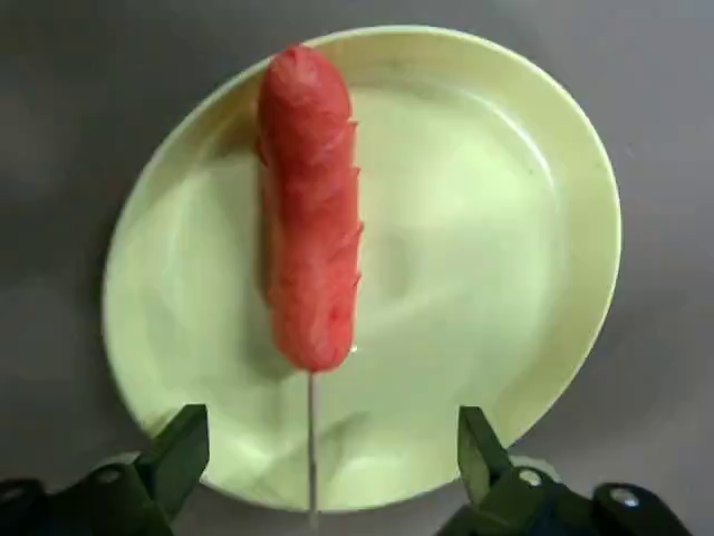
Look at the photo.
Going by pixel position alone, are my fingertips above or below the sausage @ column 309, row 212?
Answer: below
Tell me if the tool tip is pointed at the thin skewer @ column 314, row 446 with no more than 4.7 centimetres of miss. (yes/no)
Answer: yes
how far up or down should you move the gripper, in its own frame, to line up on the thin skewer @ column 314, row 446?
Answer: down by 0.023 metres
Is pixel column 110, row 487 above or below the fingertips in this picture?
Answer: below
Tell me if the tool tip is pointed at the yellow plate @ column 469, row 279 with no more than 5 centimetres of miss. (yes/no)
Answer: no
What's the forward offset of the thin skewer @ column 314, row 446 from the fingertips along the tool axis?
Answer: about 0.020 metres
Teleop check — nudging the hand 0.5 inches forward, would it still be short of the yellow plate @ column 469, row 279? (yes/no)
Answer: yes
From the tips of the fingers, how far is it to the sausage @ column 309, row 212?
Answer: about 0.075 metres
